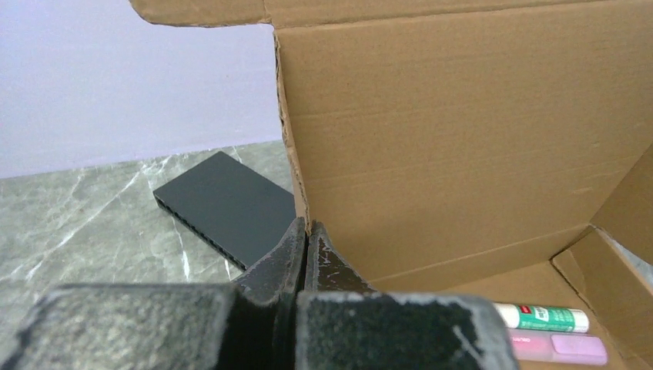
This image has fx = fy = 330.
Input: Depth check: which is nearer the camera, the green marker located at (542, 316) or the flat black slab located at (224, 203)?
a. the flat black slab
b. the green marker
Output: b
Input: Check if pixel (601, 230) is closer to camera than pixel (514, 89).
a. No
b. Yes
Output: a
Input: Checking: how far is pixel (600, 118) from my camera right now?
a. 20.0cm
b. 11.5cm
Output: a
Input: quick q: pixel (274, 265) farther from cam than pixel (33, 137)?
a. Yes
b. No
Output: b
